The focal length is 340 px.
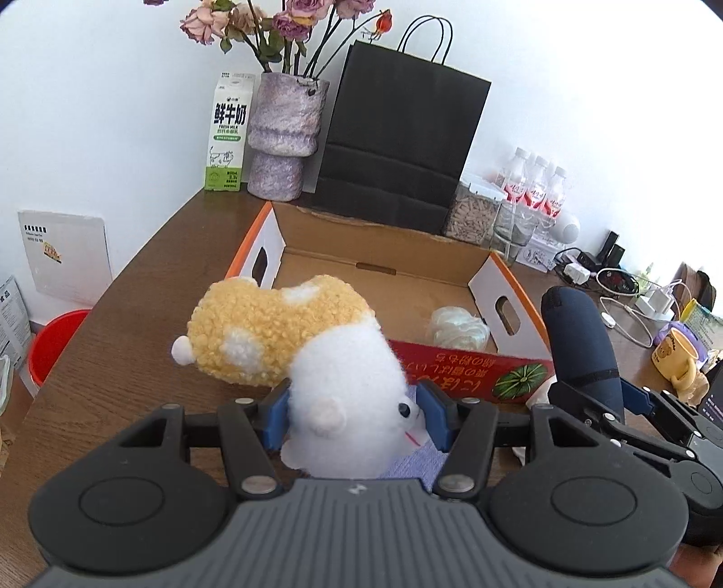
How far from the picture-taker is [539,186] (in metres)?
0.663

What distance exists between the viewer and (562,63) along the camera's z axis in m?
0.513

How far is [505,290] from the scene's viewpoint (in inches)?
16.55

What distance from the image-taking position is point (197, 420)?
0.091 meters

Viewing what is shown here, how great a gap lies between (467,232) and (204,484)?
0.685 metres

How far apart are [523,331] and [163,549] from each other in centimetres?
39.9

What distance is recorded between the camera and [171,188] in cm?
67.8

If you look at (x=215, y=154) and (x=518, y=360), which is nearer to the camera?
(x=518, y=360)

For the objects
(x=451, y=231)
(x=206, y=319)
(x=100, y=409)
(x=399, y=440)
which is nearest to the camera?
(x=399, y=440)

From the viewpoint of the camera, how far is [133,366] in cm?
25.6

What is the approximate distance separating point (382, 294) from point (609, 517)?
0.404 metres

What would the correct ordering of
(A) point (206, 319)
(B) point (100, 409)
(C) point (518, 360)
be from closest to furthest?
(A) point (206, 319) → (B) point (100, 409) → (C) point (518, 360)

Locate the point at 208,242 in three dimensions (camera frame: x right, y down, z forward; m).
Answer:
(-0.215, -0.087, 0.447)

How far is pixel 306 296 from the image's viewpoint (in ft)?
0.510

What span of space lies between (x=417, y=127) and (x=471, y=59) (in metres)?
0.230

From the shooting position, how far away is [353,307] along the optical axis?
0.155 m

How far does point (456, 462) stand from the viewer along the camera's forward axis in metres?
0.068

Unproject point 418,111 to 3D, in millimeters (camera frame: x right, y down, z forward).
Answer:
(104, -334, 520)

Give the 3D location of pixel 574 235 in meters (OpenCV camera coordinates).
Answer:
(0.537, -0.166, 0.706)

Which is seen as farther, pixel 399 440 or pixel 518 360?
pixel 518 360

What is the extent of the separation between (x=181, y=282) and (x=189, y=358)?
250 millimetres

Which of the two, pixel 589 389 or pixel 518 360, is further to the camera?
pixel 518 360

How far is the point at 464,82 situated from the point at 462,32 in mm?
165
